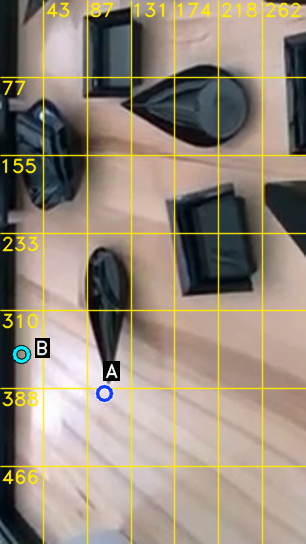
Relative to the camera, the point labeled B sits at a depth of 627 mm.
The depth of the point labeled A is 516 mm.
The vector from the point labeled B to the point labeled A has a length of 144 mm.
